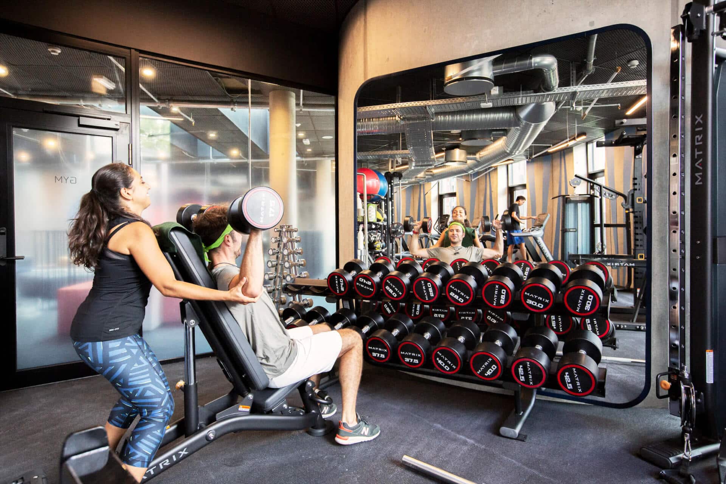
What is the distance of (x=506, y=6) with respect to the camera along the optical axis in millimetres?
2508

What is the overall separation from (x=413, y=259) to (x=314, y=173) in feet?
5.73

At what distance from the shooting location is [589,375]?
6.20 feet

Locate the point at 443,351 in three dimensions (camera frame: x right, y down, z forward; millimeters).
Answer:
(431, 585, 2230)

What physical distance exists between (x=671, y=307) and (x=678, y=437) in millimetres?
661

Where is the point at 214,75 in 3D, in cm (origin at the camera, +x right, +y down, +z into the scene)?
(-124, -140, 348)

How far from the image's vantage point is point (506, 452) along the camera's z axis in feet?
6.23

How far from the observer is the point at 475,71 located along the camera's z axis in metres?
2.71

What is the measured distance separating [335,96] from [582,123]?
2.07 meters

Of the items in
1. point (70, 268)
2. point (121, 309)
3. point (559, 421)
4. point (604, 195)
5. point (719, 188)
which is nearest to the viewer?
point (121, 309)

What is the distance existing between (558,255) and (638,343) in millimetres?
1399

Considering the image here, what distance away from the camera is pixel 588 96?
2.80 meters

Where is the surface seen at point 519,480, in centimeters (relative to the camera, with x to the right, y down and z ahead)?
(63, 96, 168)

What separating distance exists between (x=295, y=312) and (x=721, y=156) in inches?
94.9

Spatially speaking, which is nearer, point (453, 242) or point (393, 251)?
point (453, 242)

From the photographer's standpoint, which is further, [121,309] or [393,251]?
[393,251]

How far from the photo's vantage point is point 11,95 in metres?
2.72

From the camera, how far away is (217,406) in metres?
1.83

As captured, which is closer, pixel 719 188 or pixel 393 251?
pixel 719 188

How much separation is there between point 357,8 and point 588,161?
2156 mm

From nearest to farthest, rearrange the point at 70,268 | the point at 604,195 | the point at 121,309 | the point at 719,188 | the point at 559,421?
1. the point at 121,309
2. the point at 719,188
3. the point at 559,421
4. the point at 70,268
5. the point at 604,195

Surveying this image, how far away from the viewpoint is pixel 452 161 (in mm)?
3266

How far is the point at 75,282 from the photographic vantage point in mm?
2990
